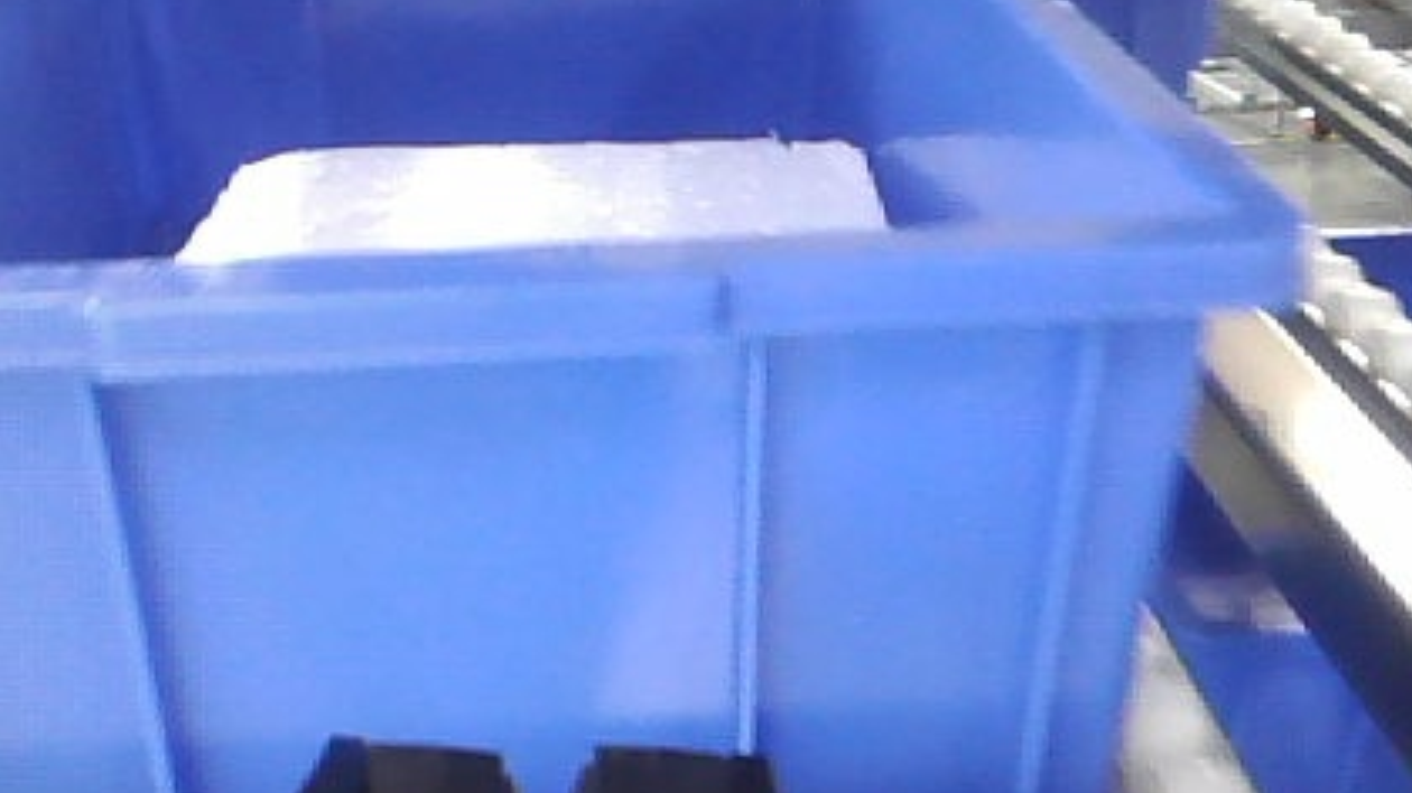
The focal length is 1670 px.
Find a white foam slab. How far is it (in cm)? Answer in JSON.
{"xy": [532, 206], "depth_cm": 60.2}
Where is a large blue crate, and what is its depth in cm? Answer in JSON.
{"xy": [435, 408], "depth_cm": 35.3}
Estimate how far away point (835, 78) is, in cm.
71.0
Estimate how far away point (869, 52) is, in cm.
64.8
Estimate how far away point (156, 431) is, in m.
0.354
